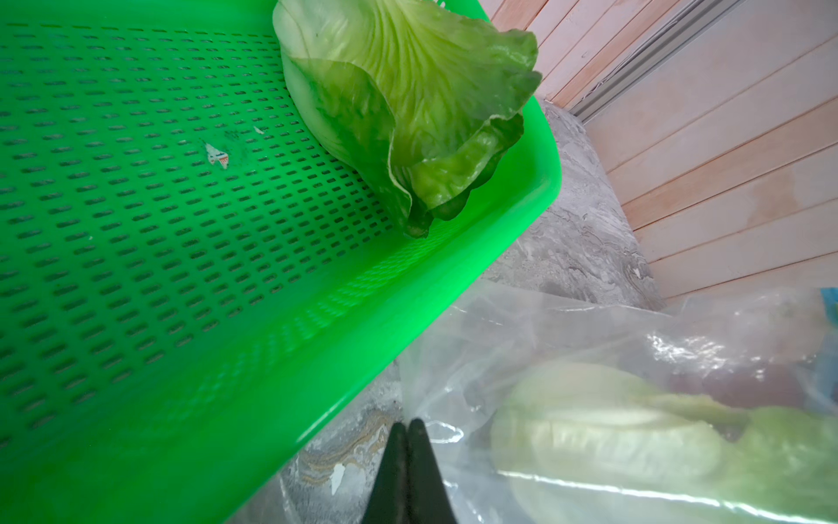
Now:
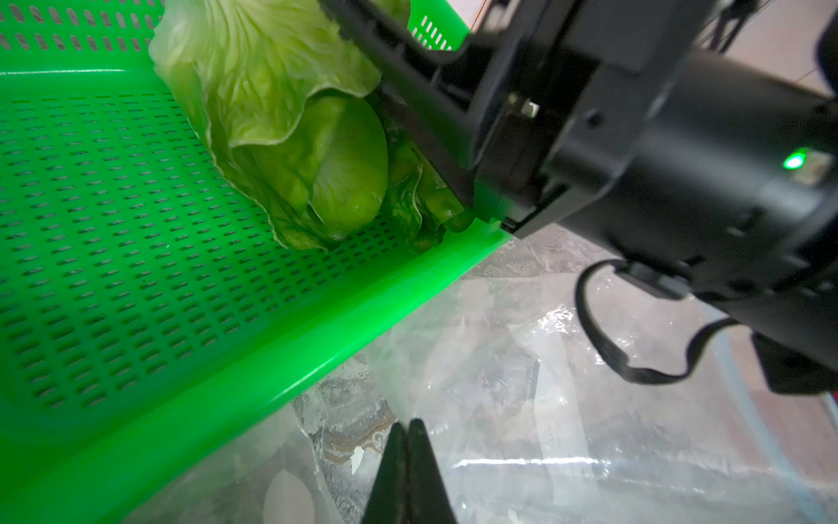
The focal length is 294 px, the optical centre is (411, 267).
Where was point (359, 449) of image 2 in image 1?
[339, 467]
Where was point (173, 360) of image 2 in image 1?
[106, 385]
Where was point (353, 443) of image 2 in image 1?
[332, 461]
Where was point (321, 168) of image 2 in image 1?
moved
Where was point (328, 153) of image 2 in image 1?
moved
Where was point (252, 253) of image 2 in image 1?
[207, 244]
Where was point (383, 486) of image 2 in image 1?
on the gripper
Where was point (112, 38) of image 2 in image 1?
out of view
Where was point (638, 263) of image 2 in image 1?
moved
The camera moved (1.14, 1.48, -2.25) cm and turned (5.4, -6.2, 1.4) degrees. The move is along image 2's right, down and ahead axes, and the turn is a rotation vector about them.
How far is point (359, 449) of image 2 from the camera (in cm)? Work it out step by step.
Match in image 1: (339, 467)
Lens distortion: small, but non-square pixels can throw off triangulation
Estimated depth ≈ 17.2 cm
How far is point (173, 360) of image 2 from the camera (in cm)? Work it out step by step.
Match in image 1: (106, 385)
Lens distortion: small
Without the rotation = (106, 385) rotated by (-5.4, 6.2, -1.4) degrees = (158, 412)
Disparity in y = 412 - 360 = 52 px
Pixels from centre = 412 - 267 = 145 px
Depth = (focal length · move down - pixels from centre · move ahead) / disparity = (294 · 1.48 - 145 · (-2.25)) / 52 = (435.12 - (-326.25)) / 52 = 761.37 / 52 = 14.6 cm
